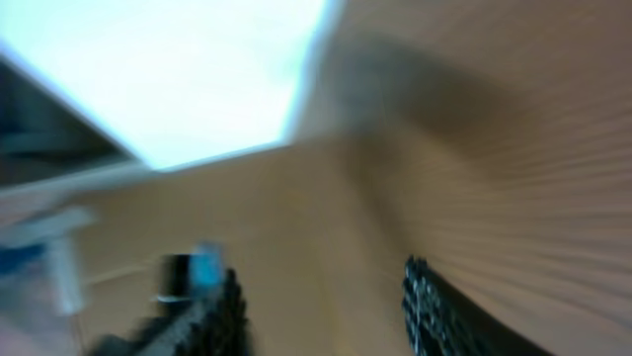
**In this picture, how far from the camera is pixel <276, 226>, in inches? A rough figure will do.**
approx. 35 inches

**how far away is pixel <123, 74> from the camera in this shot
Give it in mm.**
approx. 414 millimetres

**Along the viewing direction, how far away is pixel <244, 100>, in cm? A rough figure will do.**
approx. 58 centimetres

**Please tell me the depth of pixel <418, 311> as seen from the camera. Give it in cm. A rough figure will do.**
approx. 9 centimetres

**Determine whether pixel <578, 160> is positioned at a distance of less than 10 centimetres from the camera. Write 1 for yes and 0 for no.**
0

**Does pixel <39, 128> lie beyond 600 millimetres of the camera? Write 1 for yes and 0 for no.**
1

